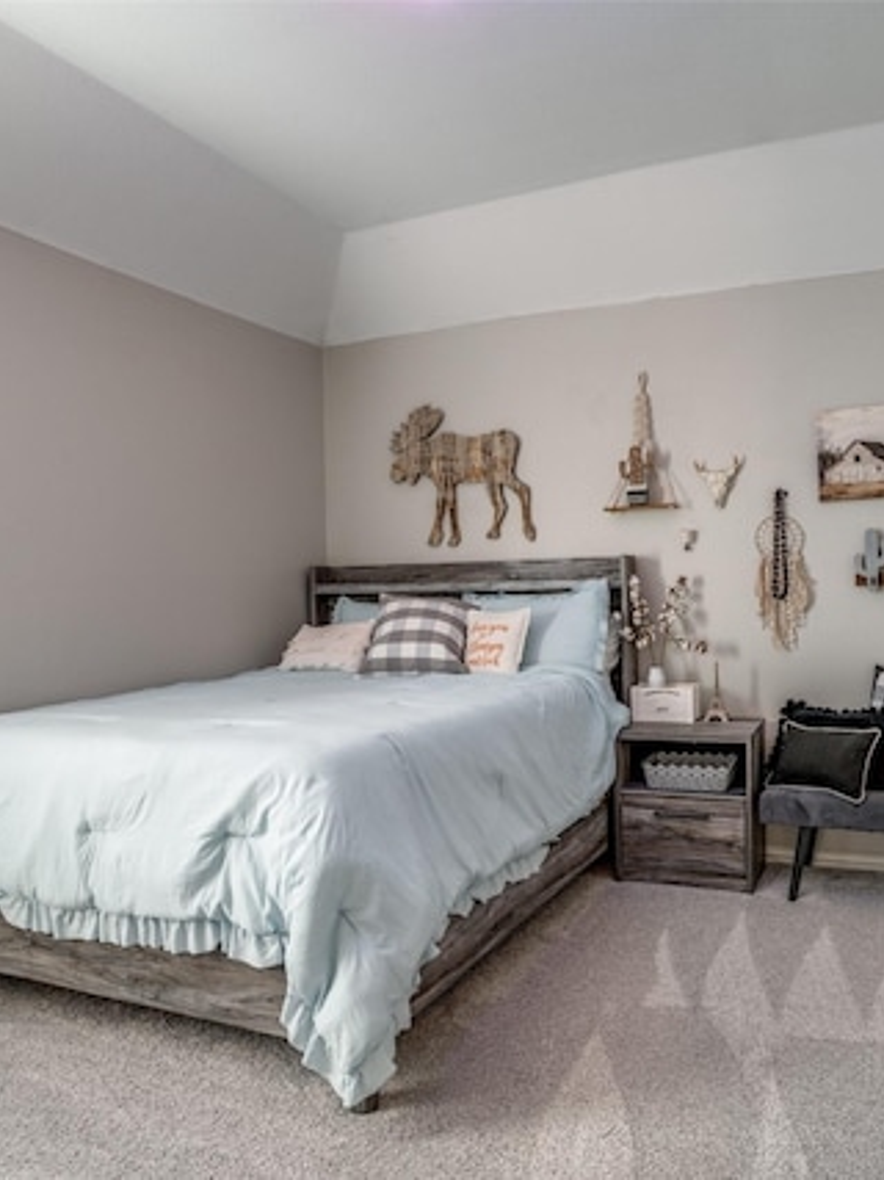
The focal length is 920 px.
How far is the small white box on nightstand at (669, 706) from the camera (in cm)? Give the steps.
Endpoints: (630, 703), (699, 703)
Real size ≈ 28.5 cm
Size in pixels = 699 - 630 = 69 px
Distance from the camera = focal length · real size / size in pixels = 920 · 28.5 / 69 = 380.0 cm
